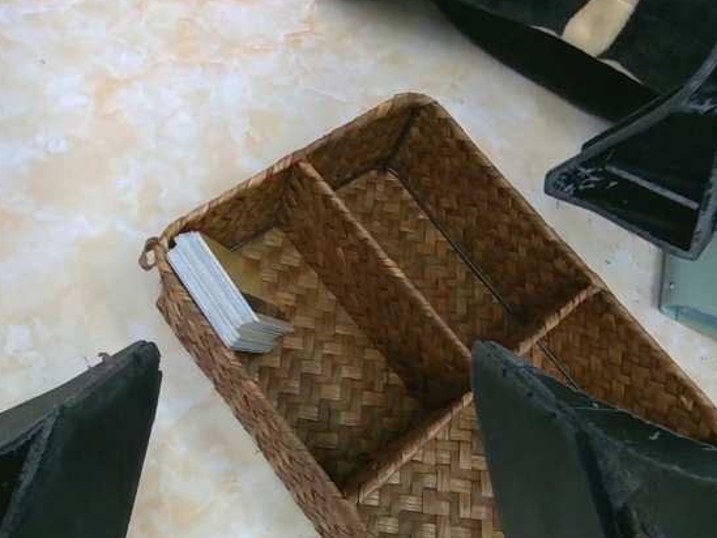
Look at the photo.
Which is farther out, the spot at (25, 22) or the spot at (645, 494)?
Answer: The spot at (25, 22).
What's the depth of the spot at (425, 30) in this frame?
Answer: About 480 mm.
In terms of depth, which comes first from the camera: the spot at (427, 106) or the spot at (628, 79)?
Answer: The spot at (427, 106).
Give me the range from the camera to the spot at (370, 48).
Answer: About 453 mm.
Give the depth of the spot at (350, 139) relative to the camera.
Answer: About 323 mm.
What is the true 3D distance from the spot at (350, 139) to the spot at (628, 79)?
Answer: About 264 mm.
